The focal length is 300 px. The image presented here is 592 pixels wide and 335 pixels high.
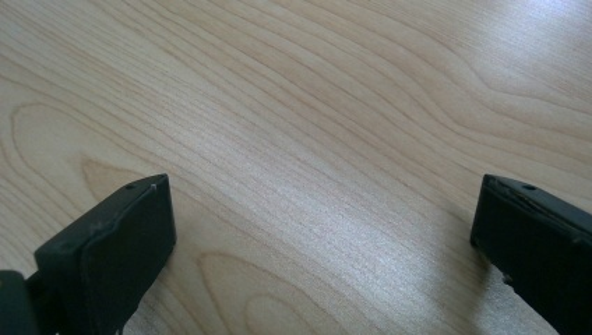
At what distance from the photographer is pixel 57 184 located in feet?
0.34

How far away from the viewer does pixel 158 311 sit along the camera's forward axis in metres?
0.09

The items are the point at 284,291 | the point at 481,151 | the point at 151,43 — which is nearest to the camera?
the point at 284,291

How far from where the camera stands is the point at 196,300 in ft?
0.29

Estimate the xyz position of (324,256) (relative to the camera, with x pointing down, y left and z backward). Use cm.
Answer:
(2.7, -0.9, -9.4)

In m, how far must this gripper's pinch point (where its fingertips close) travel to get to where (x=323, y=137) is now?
0.02

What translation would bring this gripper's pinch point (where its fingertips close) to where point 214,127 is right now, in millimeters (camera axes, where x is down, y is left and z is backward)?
(-21, 40, -3)

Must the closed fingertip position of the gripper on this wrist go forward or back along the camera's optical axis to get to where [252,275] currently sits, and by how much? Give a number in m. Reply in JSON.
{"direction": "back", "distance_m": 0.021}

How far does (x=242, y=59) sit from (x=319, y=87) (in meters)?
0.04

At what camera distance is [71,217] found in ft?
0.33

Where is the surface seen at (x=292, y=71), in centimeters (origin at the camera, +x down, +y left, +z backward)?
(-4.0, 0.1, -12.7)

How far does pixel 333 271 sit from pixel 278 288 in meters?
0.02

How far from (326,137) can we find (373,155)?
1.8cm

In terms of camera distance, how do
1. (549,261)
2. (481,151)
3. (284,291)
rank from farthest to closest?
(481,151) → (284,291) → (549,261)

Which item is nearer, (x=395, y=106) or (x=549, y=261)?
(x=549, y=261)

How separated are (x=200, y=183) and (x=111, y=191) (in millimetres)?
31

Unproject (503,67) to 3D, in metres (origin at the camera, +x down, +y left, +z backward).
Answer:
(-0.042, -0.088, -0.128)

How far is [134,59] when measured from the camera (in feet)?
0.43

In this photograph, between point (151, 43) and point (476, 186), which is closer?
point (476, 186)

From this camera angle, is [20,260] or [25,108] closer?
[20,260]

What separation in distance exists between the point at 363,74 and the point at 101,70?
0.365 feet

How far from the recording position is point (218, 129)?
0.376ft

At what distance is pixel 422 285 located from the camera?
9.0 centimetres

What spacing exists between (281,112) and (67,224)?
8.2cm

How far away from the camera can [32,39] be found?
13.7 cm

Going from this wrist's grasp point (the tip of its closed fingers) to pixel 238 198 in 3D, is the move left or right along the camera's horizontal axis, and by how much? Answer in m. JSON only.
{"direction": "left", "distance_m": 0.028}

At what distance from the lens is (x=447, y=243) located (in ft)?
0.31
